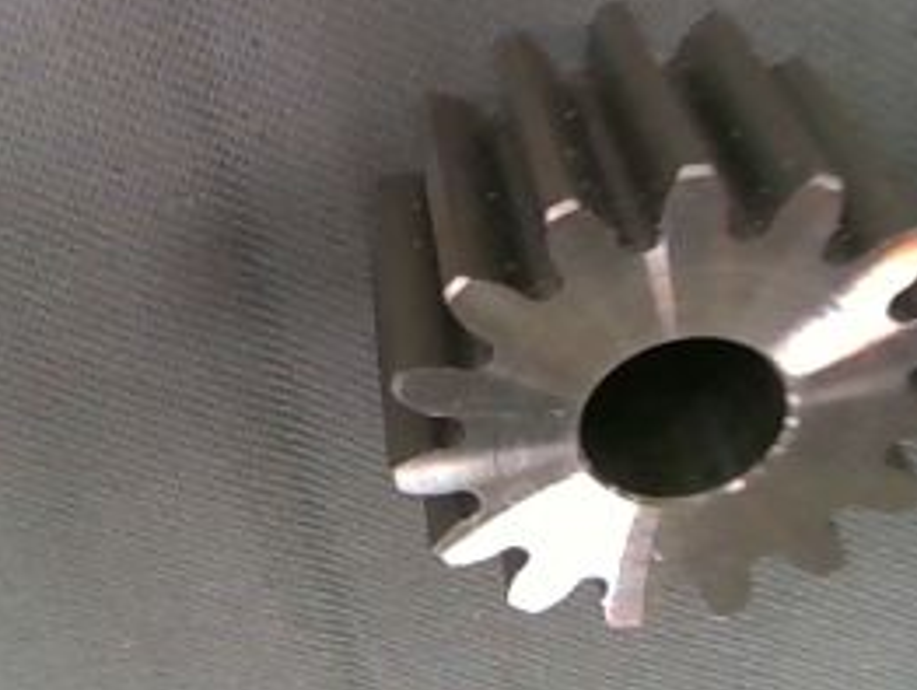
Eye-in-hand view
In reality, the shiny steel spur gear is 3.9 cm wide.
